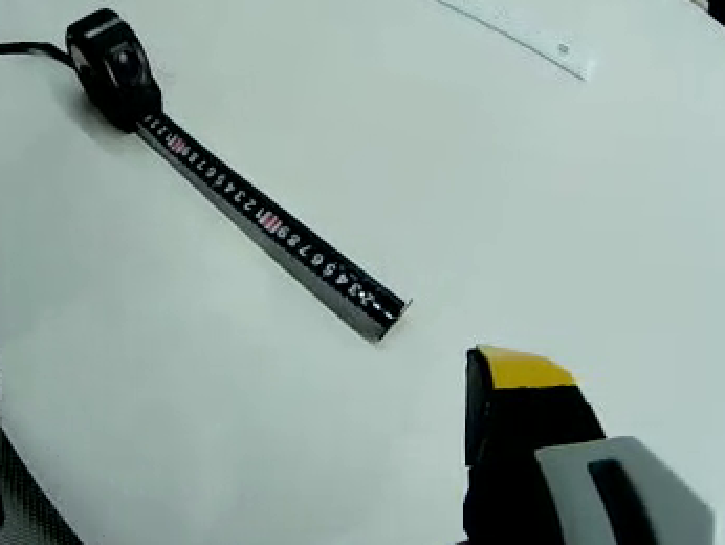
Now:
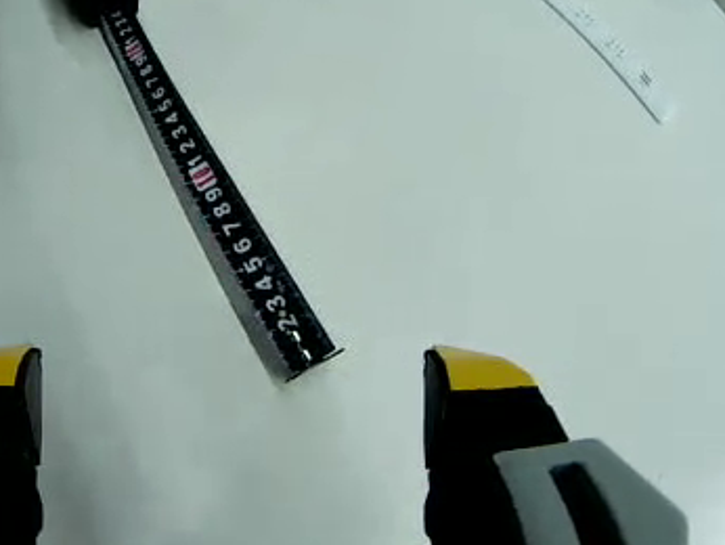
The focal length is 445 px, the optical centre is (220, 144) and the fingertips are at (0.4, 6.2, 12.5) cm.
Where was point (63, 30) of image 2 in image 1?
[104, 140]
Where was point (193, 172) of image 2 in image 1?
[262, 221]
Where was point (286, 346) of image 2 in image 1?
[374, 314]
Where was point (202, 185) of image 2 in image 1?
[272, 228]
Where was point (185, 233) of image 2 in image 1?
[270, 266]
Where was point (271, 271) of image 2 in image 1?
[343, 269]
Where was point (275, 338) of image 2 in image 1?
[365, 312]
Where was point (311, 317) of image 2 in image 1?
[382, 289]
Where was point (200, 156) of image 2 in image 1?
[262, 208]
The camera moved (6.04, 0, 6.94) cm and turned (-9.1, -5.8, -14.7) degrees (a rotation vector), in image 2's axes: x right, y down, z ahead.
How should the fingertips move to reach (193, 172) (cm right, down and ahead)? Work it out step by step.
Match in image 1: (262, 221)
Lens distortion: small
Corrected for the turn = (262, 221) rotated by (9.1, 5.8, 14.7) degrees = (295, 165)
Parallax in x = 295 − 193 = 102 px
Pixels from centre = 295 − 220 = 75 px
Depth = (focal length × move right − pixels from centre × move ahead) ÷ parallax = (445 × 6.04 − 75 × 6.94) ÷ 102 = (2687.8 − 520.5) ÷ 102 = 2167.3 ÷ 102 = 21.2 cm
Right of the camera = (x − centre x) × depth ÷ focal length = (193 − 220) × 21.2 ÷ 445 = -1.3 cm
Down from the camera = (y − centre y) × depth ÷ focal length = (172 − 144) × 21.2 ÷ 445 = 1.3 cm
Offset = (right, down, depth) − fingertips = (-1.3, 1.3, 21.2) − (0.4, 6.2, 12.5) = (-1.7, -4.9, 8.7) cm
Would closing now pinch that exact spot? no
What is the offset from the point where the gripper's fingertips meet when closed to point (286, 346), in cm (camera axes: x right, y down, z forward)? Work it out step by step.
Match in image 1: (374, 314)
Lens distortion: too large to triangulate
Depth ≈ 16.2 cm
Right of the camera ≈ 2.6 cm
Down from the camera ≈ 8.0 cm
Offset = (right, down, depth) − fingertips = (2.6, 8.0, 16.2) − (0.4, 6.2, 12.5) = (2.2, 1.8, 3.7) cm
Would closing now pinch that exact spot? no
